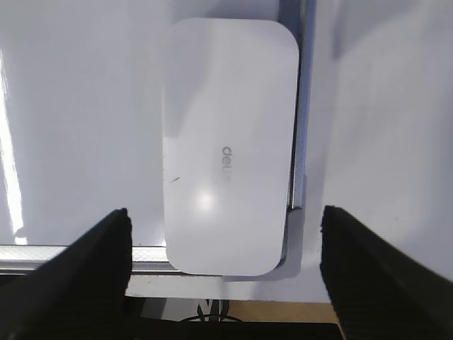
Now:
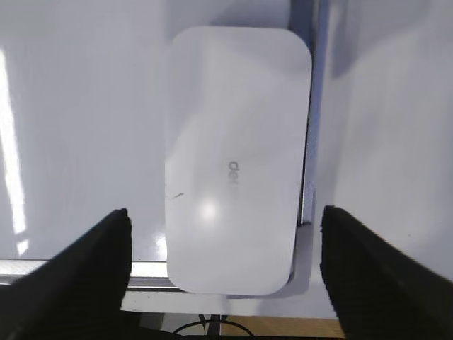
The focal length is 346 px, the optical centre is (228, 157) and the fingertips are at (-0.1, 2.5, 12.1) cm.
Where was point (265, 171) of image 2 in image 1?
[256, 156]
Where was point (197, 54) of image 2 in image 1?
[193, 45]
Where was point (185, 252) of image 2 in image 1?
[183, 236]
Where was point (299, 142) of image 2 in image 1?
[288, 128]
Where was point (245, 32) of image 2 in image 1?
[237, 24]
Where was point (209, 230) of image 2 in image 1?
[205, 215]
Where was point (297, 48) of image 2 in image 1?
[285, 40]
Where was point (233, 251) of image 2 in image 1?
[228, 234]
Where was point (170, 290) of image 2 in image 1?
[170, 274]
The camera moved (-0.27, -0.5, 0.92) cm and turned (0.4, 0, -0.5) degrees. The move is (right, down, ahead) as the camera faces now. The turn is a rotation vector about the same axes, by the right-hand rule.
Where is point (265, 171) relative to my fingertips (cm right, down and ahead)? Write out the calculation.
Same point in image 1: (256, 156)
Lens distortion: small
Without the rotation = (256, 156) rotated by (-0.4, 0, 0.5) degrees = (256, 159)
Disparity in y = 159 - 171 = -12 px
Pixels from centre = 159 - 157 = 2 px
Depth = (focal length × move down - pixels from centre × move ahead) / disparity = (346 × (-0.5) - 2 × 0.92) / (-12) = (-173 - 1.84) / (-12) = -174.84 / (-12) = 14.6 cm
Right of the camera = (x - centre x) × depth / focal length = (265 - 228) × 14.6 / 346 = 1.6 cm
Down from the camera = (y - centre y) × depth / focal length = (171 - 157) × 14.6 / 346 = 0.6 cm
Offset = (right, down, depth) - fingertips = (1.6, 0.6, 14.6) - (-0.1, 2.5, 12.1) = (1.7, -1.9, 2.5) cm
Between the fingers? no
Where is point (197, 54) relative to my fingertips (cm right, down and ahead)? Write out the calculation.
Same point in image 1: (193, 45)
Lens distortion: small
Without the rotation = (193, 45) rotated by (-0.4, 0, 0.5) degrees = (194, 47)
Disparity in y = 47 - 54 = -7 px, too small to triangulate
Depth by eye ≈ 14.4 cm
Right of the camera = (x - centre x) × depth / focal length = (197 - 228) × 14.4 / 346 = -1.3 cm
Down from the camera = (y - centre y) × depth / focal length = (54 - 157) × 14.4 / 346 = -4.3 cm
Offset = (right, down, depth) - fingertips = (-1.3, -4.3, 14.4) - (-0.1, 2.5, 12.1) = (-1.2, -6.8, 2.3) cm
Between the fingers? no
